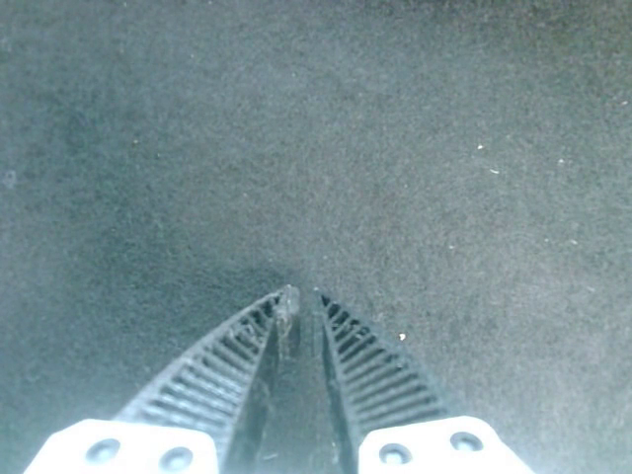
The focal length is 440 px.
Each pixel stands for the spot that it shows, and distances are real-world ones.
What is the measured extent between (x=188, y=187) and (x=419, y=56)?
3.72 inches

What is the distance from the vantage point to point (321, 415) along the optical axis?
13.9 cm

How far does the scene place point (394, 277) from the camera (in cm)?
15.0

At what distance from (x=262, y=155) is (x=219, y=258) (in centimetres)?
3.9

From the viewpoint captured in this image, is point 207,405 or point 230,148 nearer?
point 207,405

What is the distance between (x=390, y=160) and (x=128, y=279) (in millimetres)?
100

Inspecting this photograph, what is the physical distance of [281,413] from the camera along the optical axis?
0.139 metres

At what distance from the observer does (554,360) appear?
0.144 metres

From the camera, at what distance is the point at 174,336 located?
14.5cm

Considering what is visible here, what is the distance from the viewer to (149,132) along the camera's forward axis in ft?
0.531

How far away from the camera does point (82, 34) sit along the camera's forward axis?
0.554 ft

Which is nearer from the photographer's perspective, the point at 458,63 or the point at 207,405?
the point at 207,405

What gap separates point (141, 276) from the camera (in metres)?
0.155

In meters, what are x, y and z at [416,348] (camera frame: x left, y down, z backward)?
(-0.028, 0.037, -0.148)

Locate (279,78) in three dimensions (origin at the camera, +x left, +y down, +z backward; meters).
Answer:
(0.019, -0.057, -0.162)

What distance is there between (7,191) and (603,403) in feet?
0.711

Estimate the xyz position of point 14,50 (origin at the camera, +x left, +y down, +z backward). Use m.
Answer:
(0.122, -0.071, -0.170)

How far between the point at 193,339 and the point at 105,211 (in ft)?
0.187

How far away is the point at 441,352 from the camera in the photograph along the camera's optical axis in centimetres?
14.7

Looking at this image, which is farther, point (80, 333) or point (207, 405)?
point (80, 333)

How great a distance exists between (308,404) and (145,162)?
101 mm
